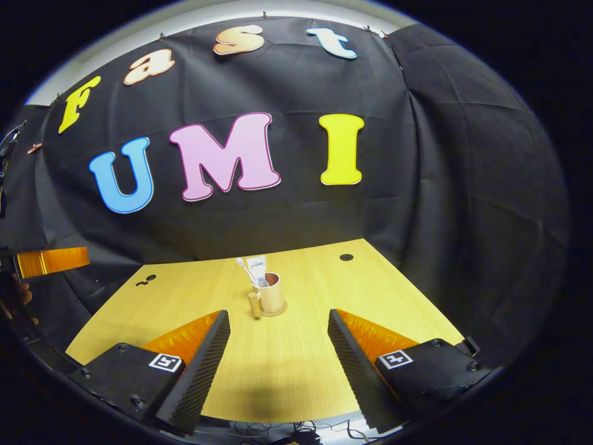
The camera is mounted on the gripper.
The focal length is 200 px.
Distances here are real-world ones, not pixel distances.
Can you estimate how far the spot at (330, 127) is from the spot at (380, 202)?
=> Around 405 mm, point to point.
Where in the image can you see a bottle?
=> I don't see a bottle.
